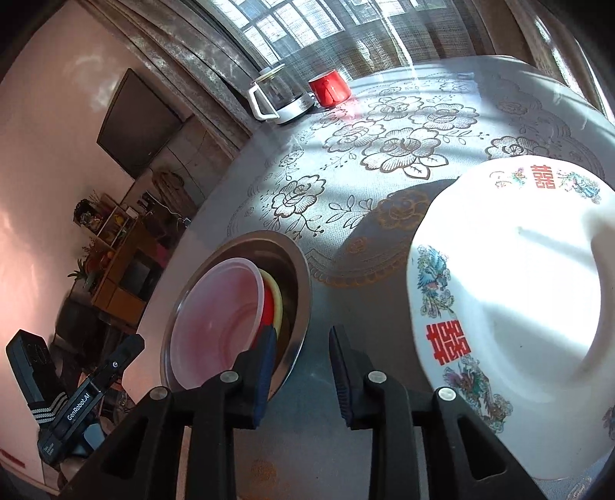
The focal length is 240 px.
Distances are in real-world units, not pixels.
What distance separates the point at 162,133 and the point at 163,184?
0.524m

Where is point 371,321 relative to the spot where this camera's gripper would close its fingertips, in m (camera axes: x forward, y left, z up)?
(0.037, -0.050, -0.002)

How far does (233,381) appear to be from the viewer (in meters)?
0.075

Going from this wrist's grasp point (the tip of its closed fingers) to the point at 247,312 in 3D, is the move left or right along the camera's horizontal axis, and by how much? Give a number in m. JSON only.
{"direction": "left", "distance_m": 0.049}

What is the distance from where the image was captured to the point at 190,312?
198mm

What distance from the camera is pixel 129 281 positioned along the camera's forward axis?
89.55 inches

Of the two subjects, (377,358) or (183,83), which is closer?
(377,358)

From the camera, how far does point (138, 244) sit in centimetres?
225.3

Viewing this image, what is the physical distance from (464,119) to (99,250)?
3224 mm

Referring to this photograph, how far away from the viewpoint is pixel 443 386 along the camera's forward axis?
75mm

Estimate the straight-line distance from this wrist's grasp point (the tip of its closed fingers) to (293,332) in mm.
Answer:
6

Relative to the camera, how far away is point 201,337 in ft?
0.629

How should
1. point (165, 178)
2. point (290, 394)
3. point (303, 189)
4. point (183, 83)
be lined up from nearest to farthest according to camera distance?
point (290, 394) < point (303, 189) < point (183, 83) < point (165, 178)

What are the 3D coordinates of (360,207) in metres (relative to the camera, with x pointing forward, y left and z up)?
(0.240, -0.062, 0.066)

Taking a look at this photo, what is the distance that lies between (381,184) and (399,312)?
15.2cm

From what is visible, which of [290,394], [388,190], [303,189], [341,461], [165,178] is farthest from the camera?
[165,178]

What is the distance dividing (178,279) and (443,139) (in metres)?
0.478

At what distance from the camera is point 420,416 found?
0.209ft

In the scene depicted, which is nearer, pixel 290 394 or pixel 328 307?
pixel 290 394

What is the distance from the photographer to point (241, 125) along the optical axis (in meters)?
1.069

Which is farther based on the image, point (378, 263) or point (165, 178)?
point (165, 178)

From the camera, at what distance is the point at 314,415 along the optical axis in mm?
147

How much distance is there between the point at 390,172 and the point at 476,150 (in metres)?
0.113

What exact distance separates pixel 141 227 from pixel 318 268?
2.803m

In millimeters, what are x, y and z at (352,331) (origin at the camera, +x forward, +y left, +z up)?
(170, -38, -47)

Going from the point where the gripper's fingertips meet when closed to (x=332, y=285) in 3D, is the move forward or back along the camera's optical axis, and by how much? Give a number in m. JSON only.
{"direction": "forward", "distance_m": 0.075}

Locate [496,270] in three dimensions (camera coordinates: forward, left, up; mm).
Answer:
(109, -119, -1)
